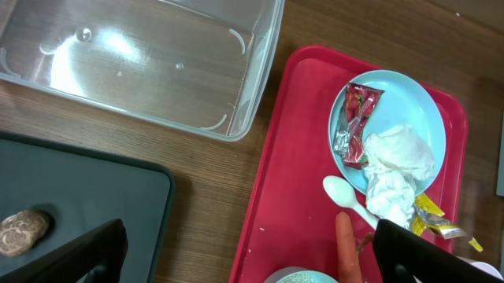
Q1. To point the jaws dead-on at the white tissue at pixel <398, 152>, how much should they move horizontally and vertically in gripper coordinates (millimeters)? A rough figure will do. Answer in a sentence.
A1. To line the gripper up with the white tissue at pixel <398, 152> in its own frame, it should move 185 millimetres to the right and 81 millimetres down.

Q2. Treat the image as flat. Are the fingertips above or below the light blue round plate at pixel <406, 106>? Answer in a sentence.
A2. The fingertips appear below the light blue round plate at pixel <406, 106> in the image.

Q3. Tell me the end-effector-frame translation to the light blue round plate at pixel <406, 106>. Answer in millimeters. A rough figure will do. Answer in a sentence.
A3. Measured from the fingertips in the gripper frame, the light blue round plate at pixel <406, 106> lies 231 millimetres to the right, 47 millimetres down and 295 millimetres forward.

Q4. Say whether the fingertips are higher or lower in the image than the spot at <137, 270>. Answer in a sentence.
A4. The fingertips are higher in the image.

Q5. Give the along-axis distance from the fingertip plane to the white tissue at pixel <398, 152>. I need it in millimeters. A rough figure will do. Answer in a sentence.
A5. Moving straight along its axis, the tool tip reaches the level of the white tissue at pixel <398, 152> after 213 millimetres.

